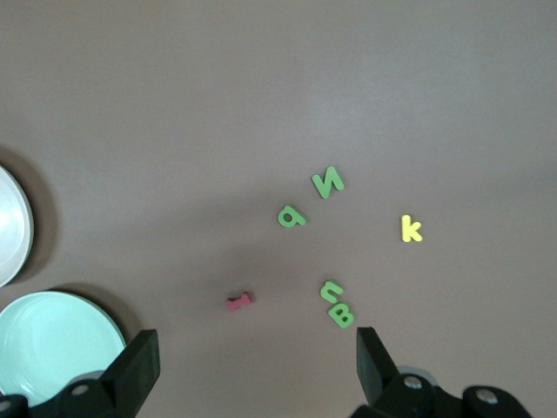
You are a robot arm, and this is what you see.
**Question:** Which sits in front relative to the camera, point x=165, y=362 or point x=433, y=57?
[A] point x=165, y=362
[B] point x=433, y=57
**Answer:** B

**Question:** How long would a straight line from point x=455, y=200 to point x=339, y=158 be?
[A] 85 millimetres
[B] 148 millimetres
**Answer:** B

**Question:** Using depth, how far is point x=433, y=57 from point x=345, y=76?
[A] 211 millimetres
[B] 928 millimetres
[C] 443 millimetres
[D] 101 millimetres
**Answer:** D

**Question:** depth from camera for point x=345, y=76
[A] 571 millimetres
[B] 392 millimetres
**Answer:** B

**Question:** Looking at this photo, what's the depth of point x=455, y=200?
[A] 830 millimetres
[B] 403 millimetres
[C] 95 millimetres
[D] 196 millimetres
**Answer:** B

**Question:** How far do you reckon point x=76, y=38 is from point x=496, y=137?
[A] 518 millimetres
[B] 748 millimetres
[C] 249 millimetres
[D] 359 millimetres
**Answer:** A

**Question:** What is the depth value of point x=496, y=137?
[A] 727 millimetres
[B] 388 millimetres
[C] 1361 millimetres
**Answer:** B

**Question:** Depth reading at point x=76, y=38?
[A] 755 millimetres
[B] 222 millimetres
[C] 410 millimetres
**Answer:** C

